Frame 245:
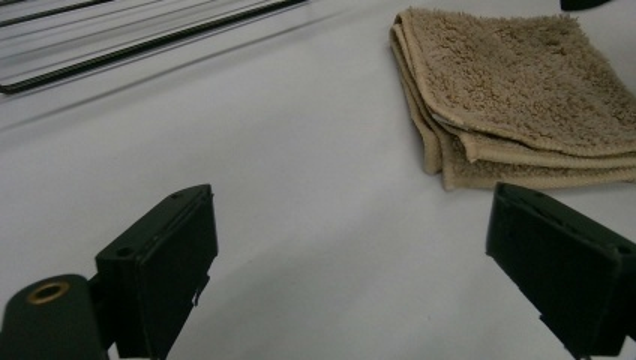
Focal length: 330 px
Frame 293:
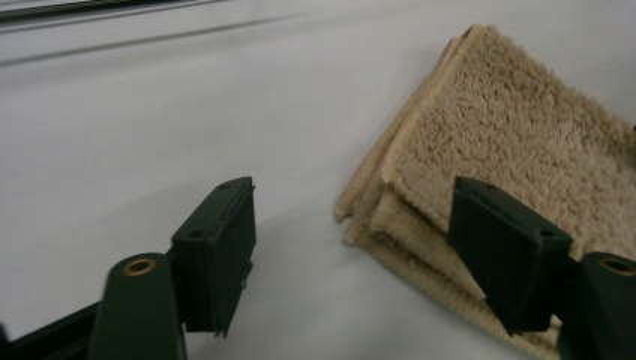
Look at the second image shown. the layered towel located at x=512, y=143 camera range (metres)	0.160
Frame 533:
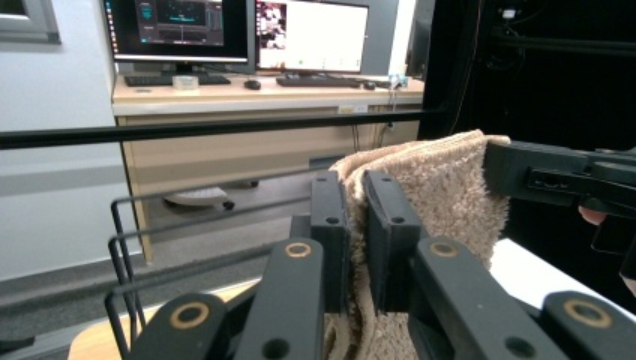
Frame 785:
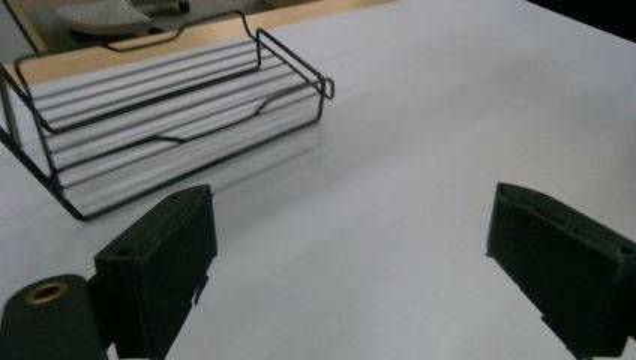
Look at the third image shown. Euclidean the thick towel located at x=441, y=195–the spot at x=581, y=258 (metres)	1.505
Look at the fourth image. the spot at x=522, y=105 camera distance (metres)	0.340
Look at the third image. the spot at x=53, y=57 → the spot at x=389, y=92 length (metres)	1.373
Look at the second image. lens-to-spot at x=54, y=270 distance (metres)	0.106
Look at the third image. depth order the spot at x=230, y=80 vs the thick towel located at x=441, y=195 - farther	spot at x=230, y=80
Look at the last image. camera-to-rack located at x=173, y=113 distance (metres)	0.295
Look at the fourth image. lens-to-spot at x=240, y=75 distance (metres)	0.340
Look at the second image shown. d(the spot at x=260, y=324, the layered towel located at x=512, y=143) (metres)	0.143
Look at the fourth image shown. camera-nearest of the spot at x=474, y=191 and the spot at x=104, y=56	spot at x=474, y=191
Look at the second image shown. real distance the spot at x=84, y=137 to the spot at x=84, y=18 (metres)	0.070
